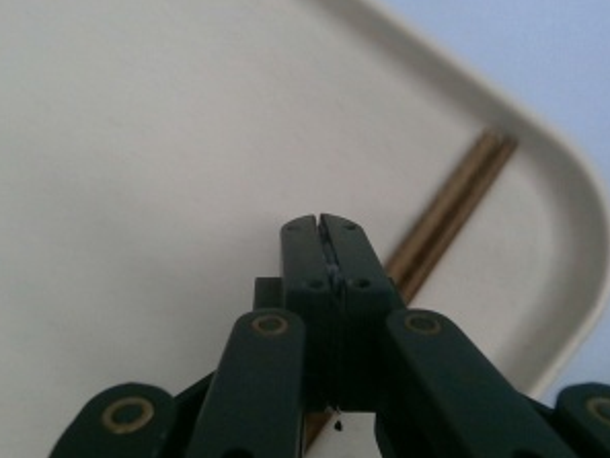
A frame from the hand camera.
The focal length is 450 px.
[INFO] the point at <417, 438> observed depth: 68 mm
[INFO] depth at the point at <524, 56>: 131 mm
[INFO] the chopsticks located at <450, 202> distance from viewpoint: 122 mm
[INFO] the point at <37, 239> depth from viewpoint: 123 mm
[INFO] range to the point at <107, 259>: 122 mm
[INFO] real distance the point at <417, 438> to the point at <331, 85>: 93 mm
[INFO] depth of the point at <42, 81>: 128 mm
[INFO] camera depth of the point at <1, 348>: 119 mm
